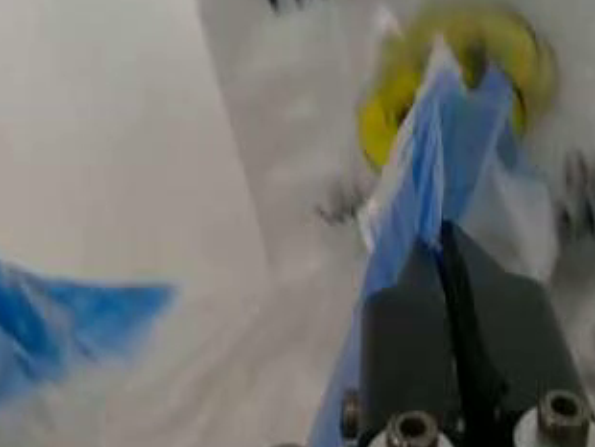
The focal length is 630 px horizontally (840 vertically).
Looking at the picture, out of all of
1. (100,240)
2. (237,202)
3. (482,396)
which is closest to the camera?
(482,396)

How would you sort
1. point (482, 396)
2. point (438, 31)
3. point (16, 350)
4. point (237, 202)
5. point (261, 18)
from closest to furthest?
point (482, 396), point (16, 350), point (438, 31), point (261, 18), point (237, 202)

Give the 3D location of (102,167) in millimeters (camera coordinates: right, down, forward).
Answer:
(-172, -37, 586)

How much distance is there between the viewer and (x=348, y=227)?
0.436 m

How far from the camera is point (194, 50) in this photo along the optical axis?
495mm

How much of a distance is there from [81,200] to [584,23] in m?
0.466

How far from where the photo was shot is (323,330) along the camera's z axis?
46.9cm

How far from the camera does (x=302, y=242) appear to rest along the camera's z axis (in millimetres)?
463

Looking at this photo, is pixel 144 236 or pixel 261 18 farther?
pixel 144 236

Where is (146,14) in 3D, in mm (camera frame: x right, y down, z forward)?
(-114, -121, 505)

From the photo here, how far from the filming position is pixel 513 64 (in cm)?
33.8

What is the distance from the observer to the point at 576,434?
80mm

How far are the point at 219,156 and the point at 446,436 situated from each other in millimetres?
445

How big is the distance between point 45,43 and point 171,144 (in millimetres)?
132

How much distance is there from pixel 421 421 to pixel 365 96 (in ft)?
1.079

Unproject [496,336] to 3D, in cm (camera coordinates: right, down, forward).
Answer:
(3.3, 1.4, 9.9)

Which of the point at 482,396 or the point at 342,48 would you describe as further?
the point at 342,48

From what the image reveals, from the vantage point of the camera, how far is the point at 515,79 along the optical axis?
13.35 inches

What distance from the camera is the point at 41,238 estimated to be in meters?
0.662

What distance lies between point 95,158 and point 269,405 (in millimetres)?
231

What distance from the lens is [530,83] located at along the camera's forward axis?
1.100 feet

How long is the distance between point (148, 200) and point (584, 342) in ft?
1.246

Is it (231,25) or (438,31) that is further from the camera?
(231,25)
